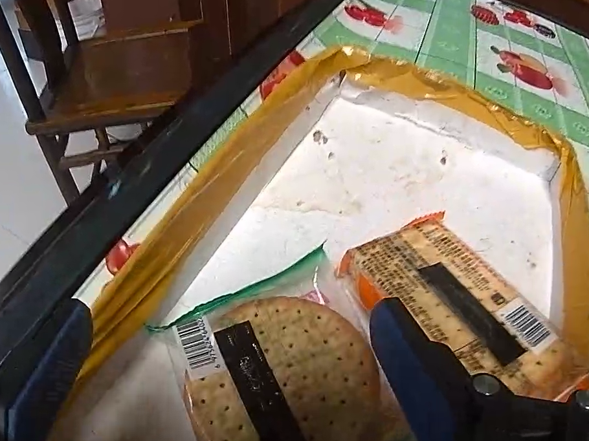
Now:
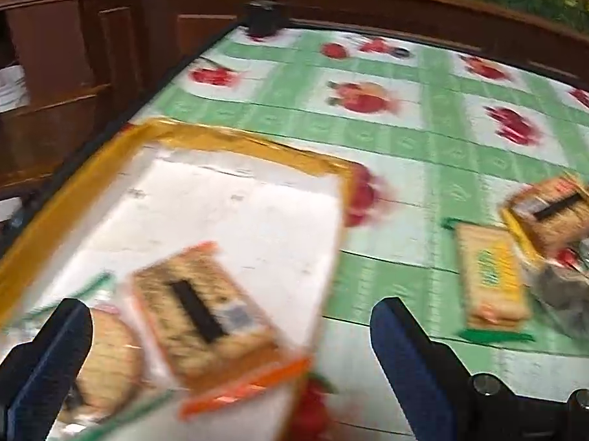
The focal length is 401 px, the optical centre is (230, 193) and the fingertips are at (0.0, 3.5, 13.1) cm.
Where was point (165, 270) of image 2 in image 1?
[400, 248]
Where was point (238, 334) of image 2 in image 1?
[536, 350]
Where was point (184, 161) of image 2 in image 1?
[372, 105]
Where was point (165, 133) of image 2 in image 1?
[357, 66]
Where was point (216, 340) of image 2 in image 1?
[515, 359]
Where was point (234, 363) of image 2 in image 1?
[541, 393]
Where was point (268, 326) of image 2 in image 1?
[562, 339]
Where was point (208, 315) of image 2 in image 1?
[492, 321]
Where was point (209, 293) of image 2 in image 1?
[478, 288]
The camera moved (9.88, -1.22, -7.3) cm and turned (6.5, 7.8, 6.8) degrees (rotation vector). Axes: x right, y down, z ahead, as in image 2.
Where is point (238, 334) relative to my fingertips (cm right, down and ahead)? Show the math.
Same point in image 1: (536, 350)
Lens distortion: too large to triangulate
Estimated depth ≈ 18.8 cm
Right of the camera ≈ 0.4 cm
Down from the camera ≈ 6.9 cm
From the fingertips = (right, down, depth) - fingertips = (0.4, 6.9, 18.8) - (0.0, 3.5, 13.1) = (0.4, 3.4, 5.7) cm
Between the fingers? no
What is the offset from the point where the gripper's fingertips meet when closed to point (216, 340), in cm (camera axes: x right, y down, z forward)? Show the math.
Same point in image 1: (515, 359)
Lens distortion: too large to triangulate
Estimated depth ≈ 18.7 cm
Right of the camera ≈ -0.7 cm
Down from the camera ≈ 7.2 cm
From the fingertips = (right, down, depth) - fingertips = (-0.7, 7.2, 18.7) - (0.0, 3.5, 13.1) = (-0.7, 3.7, 5.6) cm
Between the fingers? no
